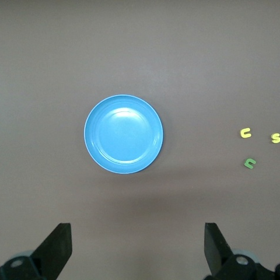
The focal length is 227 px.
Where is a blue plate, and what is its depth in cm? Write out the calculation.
Location: (123, 134)
Edge pixels: (84, 134), (163, 134)
Size in pixels = 163 - 84 = 79 px
Real size: about 19.9 cm
Depth = focal length * real size / size in pixels = 227 * 19.9 / 79 = 57.2 cm
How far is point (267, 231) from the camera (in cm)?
59.9
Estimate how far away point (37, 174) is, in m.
0.605
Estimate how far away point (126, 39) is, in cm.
55.9
